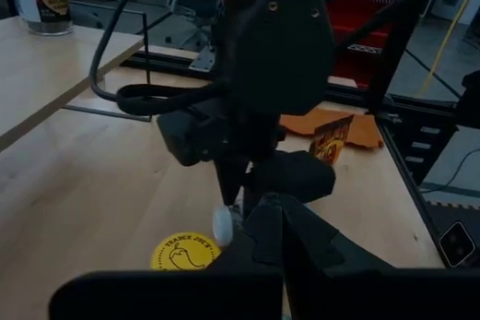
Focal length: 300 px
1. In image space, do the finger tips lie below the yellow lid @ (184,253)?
no
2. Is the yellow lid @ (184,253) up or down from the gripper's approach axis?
down
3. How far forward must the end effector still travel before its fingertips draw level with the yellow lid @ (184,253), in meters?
0.072
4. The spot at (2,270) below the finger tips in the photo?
yes
